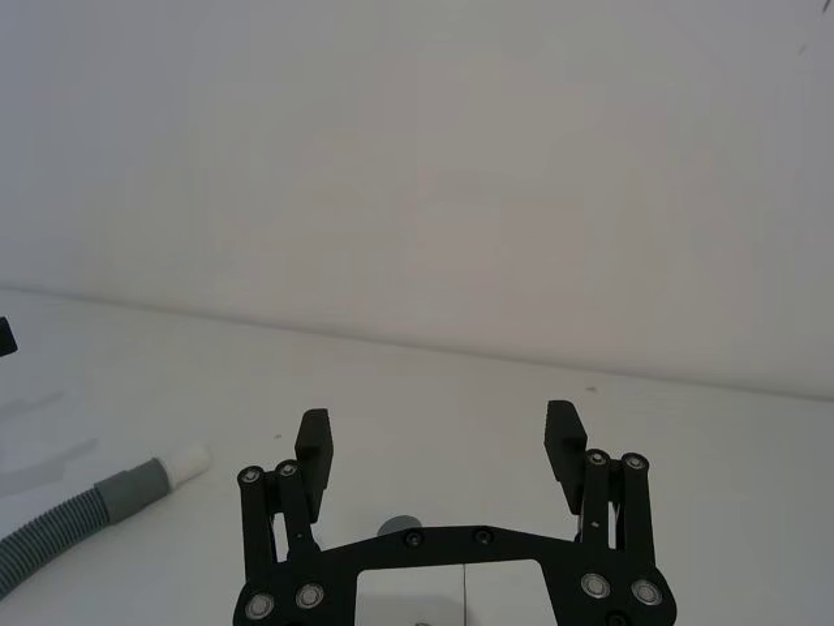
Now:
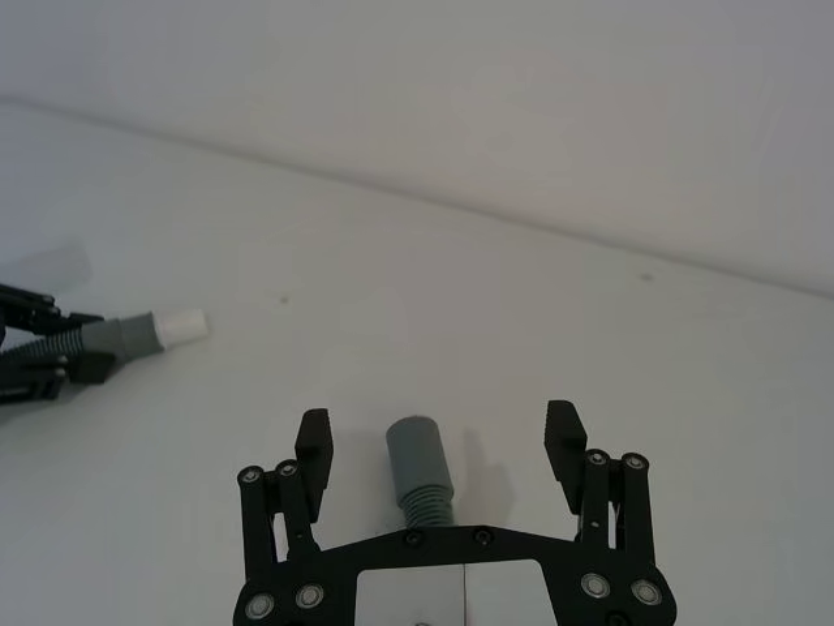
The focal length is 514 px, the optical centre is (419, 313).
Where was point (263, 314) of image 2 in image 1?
[260, 451]
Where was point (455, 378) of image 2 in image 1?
[435, 490]
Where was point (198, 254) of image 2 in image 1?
[200, 406]
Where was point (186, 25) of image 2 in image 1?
[194, 225]
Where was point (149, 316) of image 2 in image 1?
[154, 461]
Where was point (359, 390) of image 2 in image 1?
[350, 508]
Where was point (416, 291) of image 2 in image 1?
[394, 420]
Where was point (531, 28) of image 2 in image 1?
[465, 208]
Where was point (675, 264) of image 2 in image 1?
[614, 378]
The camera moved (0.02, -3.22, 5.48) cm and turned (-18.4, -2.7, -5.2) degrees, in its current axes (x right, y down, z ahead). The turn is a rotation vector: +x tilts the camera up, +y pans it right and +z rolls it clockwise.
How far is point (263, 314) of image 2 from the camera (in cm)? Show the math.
In image 1: (260, 451)
Lens distortion: small
Without the rotation = (260, 451) rotated by (18.4, 2.7, 5.2) degrees = (286, 269)
Disparity in y = 269 - 314 = -45 px
Pixels from centre = 269 - 313 = -44 px
Depth = (focal length × move down - pixels from centre × move ahead) / disparity = (514 × (-3.22) - (-44) × 5.48) / (-45) = (-1655.08 - (-241.12)) / (-45) = -1413.96 / (-45) = 31.4 cm
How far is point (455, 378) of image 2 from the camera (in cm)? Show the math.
In image 1: (435, 490)
Lens distortion: small
Without the rotation = (435, 490) rotated by (18.4, 2.7, 5.2) degrees = (450, 320)
Disparity in y = 320 - 378 = -58 px
Pixels from centre = 320 - 313 = 7 px
Depth = (focal length × move down - pixels from centre × move ahead) / disparity = (514 × (-3.22) - 7 × 5.48) / (-58) = (-1655.08 - 38.36) / (-58) = -1693.44 / (-58) = 29.2 cm
